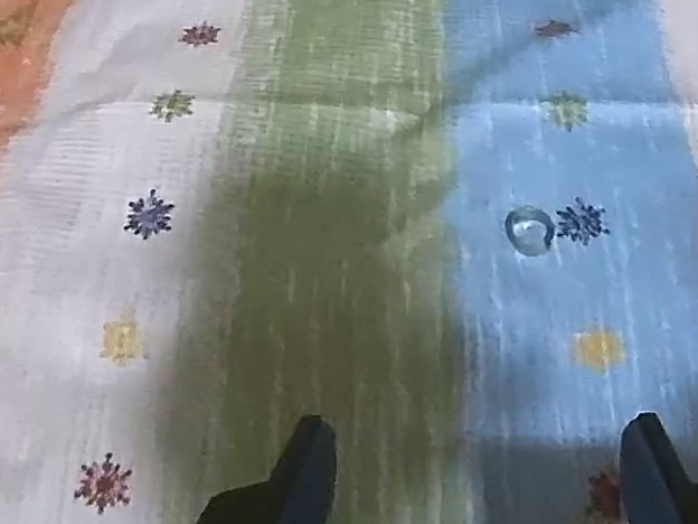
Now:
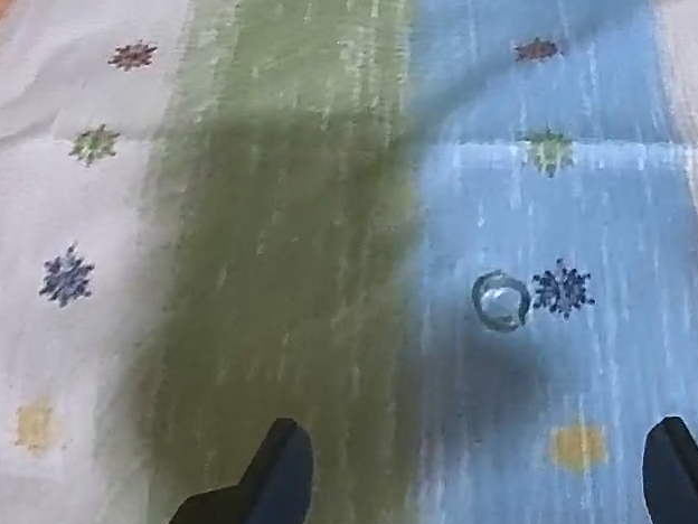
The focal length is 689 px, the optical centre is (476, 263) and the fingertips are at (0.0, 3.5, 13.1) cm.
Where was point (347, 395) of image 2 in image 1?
[399, 307]
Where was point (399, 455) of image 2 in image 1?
[446, 352]
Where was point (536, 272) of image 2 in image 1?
[558, 208]
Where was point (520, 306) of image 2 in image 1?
[545, 235]
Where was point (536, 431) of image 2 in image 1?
[562, 335]
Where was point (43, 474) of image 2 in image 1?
[126, 380]
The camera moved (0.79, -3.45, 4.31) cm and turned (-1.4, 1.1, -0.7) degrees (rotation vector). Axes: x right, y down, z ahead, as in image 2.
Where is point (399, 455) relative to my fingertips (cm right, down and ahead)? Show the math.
In image 1: (446, 352)
Lens distortion: small
Corrected for the turn = (446, 352) rotated by (1.4, -1.1, 0.7) degrees = (432, 335)
Disparity in y = 335 - 455 = -120 px
Pixels from centre = 335 - 263 = 72 px
Depth = (focal length * move down - pixels from centre * move ahead) / disparity = (689 * (-3.45) - 72 * 4.31) / (-120) = (-2377.05 - 310.32) / (-120) = -2687.37 / (-120) = 22.4 cm
Right of the camera: about -2.6 cm
Down from the camera: about 6.4 cm
From the fingertips = (right, down, depth) - fingertips = (-2.6, 6.4, 22.4) - (0.0, 3.5, 13.1) = (-2.6, 2.9, 9.3) cm
Would the fingertips close on that exact spot? no
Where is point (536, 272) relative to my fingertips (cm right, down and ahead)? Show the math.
In image 1: (558, 208)
Lens distortion: small
Corrected for the turn = (558, 208) rotated by (1.4, -1.1, 0.7) degrees = (546, 192)
Disparity in y = 192 - 272 = -80 px
Pixels from centre = 192 - 263 = -71 px
Depth = (focal length * move down - pixels from centre * move ahead) / disparity = (689 * (-3.45) - (-71) * 4.31) / (-80) = (-2377.05 - (-306.01)) / (-80) = -2071.04 / (-80) = 25.9 cm
Right of the camera = (x - centre x) * depth / focal length = (536 - 476) * 25.9 / 689 = 2.3 cm
Down from the camera = (y - centre y) * depth / focal length = (272 - 263) * 25.9 / 689 = 0.3 cm
From the fingertips = (right, down, depth) - fingertips = (2.3, 0.3, 25.9) - (0.0, 3.5, 13.1) = (2.3, -3.2, 12.8) cm
Would the fingertips close on that exact spot? no
